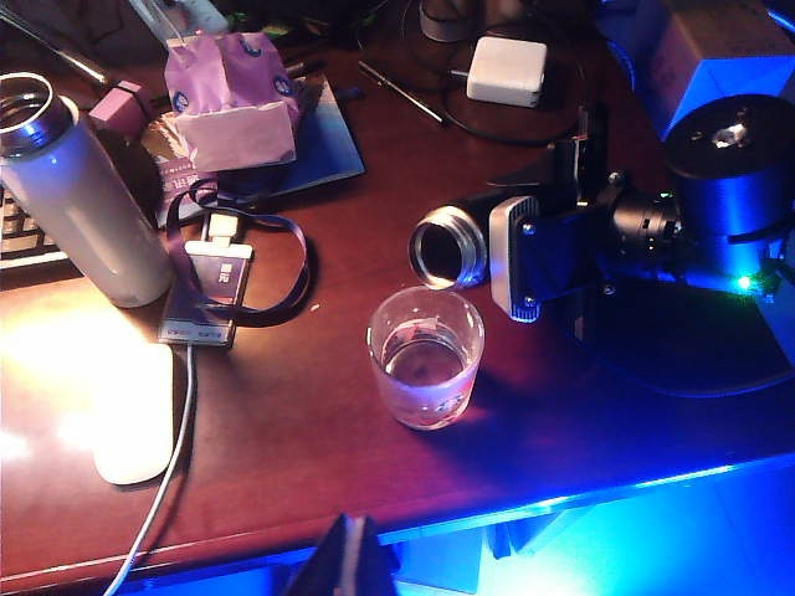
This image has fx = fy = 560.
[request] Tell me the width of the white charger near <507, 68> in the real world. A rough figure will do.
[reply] I'd put it at 8 cm.
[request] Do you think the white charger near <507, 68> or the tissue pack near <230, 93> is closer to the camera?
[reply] The tissue pack is the nearer one.
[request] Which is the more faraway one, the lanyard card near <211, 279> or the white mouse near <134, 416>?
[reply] The lanyard card.
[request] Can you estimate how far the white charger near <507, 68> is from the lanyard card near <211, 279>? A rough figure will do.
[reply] That's roughly 38 cm.
